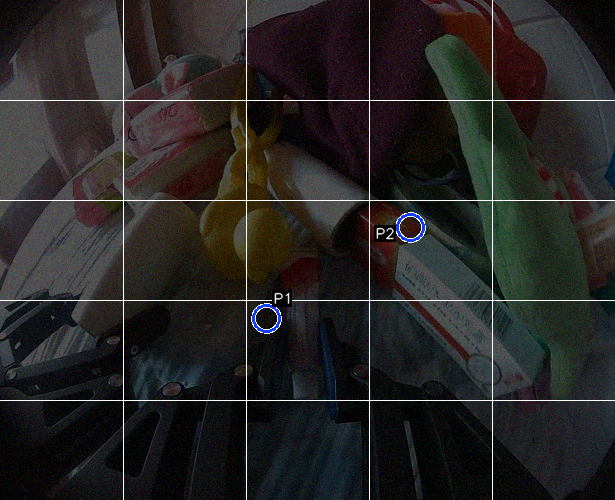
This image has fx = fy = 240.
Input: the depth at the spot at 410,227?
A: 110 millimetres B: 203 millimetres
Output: A
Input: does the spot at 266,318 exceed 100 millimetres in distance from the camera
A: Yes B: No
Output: A
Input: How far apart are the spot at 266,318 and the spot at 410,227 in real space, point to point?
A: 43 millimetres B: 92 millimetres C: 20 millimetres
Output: B
